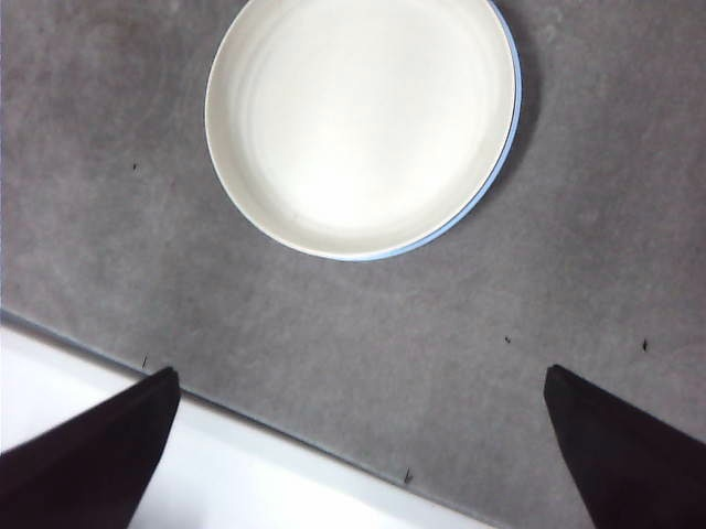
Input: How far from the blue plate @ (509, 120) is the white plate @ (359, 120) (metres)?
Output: 0.101 meters
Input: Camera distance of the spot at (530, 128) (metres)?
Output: 0.315 meters
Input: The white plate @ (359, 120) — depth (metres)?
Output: 0.345 meters
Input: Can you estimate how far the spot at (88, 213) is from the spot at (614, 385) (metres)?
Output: 0.414 meters
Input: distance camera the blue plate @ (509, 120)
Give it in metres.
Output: 0.304 meters
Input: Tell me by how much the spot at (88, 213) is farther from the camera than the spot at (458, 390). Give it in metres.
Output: 0.108 meters
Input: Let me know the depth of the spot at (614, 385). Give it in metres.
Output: 0.286 meters
